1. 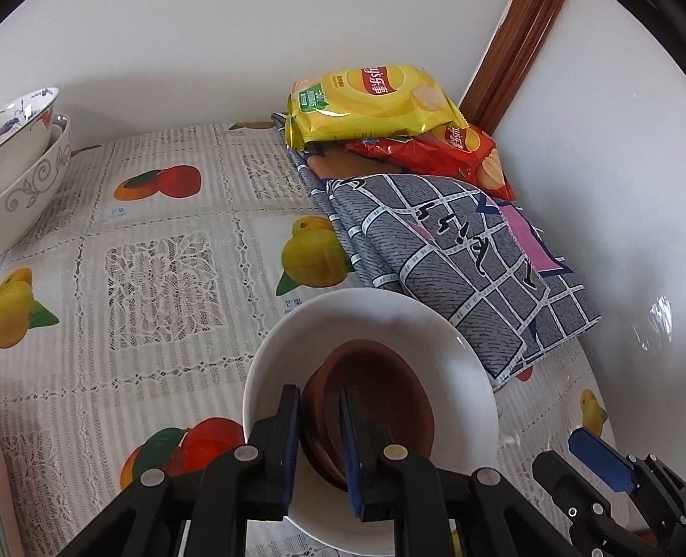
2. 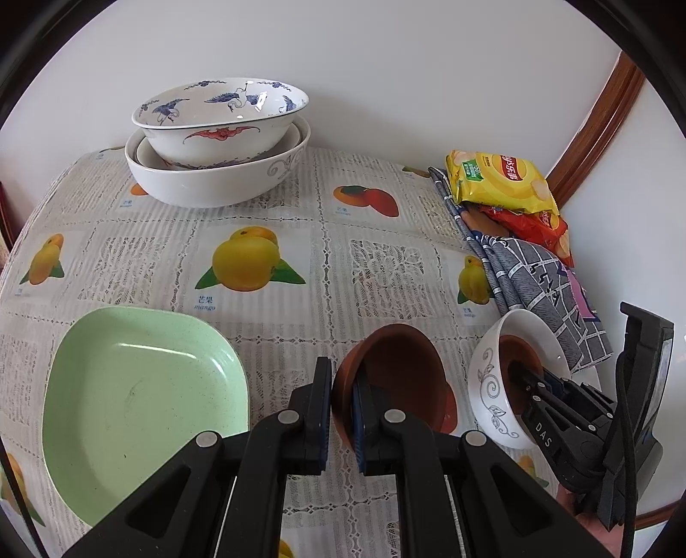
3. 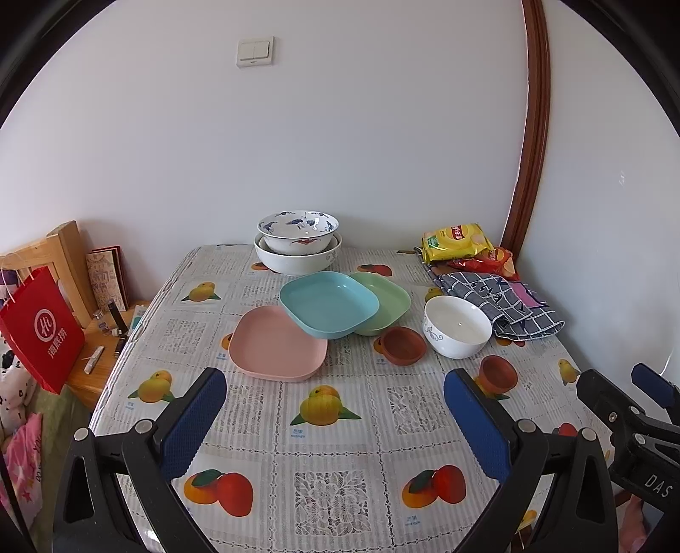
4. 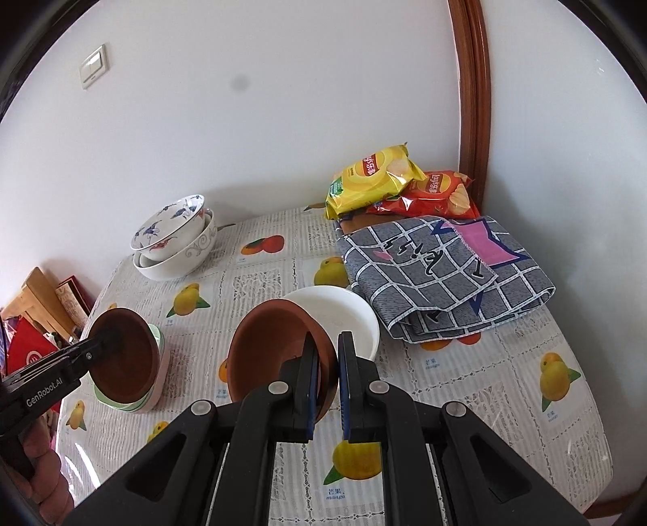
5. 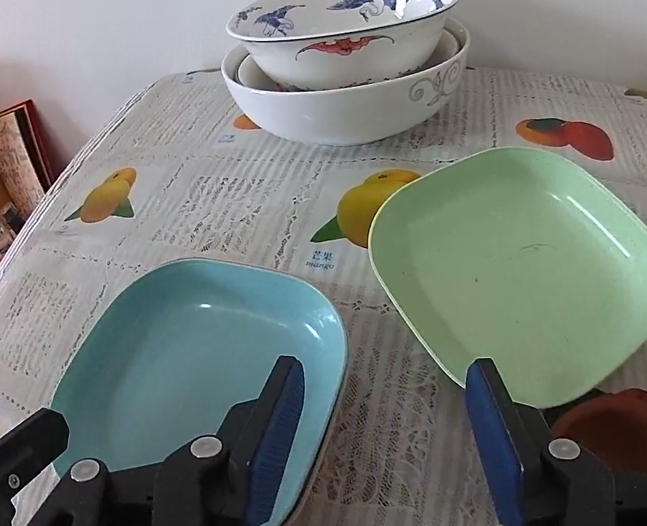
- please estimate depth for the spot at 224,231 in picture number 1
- Its depth is about 21.6 centimeters.
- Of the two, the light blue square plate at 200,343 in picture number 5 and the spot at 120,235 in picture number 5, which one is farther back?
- Farther: the spot at 120,235 in picture number 5
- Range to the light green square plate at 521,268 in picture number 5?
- It's roughly 21.6 centimeters from the lens.
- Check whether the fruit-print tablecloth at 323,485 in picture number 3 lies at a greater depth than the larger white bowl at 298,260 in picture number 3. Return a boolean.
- False
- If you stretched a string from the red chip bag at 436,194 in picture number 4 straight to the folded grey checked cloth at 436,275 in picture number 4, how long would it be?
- About 16.2 centimeters, straight-line.
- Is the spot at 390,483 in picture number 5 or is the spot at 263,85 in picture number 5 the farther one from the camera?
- The spot at 263,85 in picture number 5 is further away.
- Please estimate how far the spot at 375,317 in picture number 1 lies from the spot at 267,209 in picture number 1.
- Around 14.4 centimeters, point to point.
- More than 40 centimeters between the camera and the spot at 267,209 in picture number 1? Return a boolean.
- False
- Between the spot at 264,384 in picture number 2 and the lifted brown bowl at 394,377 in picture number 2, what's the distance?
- Looks like 8.9 centimeters.
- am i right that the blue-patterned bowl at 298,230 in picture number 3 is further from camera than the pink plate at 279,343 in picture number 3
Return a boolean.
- True
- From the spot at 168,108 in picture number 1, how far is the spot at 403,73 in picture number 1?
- My estimate is 27.1 centimeters.
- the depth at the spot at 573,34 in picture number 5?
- About 32.3 centimeters from the camera.
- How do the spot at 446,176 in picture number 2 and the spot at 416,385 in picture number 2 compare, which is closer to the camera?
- The spot at 416,385 in picture number 2 is closer.
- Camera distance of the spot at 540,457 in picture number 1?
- 11.2 centimeters.
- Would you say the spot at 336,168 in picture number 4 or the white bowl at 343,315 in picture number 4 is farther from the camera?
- The more distant is the spot at 336,168 in picture number 4.
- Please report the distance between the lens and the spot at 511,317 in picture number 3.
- 45.0 centimeters or so.
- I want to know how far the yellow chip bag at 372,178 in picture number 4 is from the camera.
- Its depth is about 39.1 centimeters.
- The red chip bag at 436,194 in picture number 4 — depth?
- The camera is 37.5 centimeters from the red chip bag at 436,194 in picture number 4.
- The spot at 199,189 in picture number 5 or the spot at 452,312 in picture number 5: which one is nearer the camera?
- I'd say the spot at 452,312 in picture number 5.
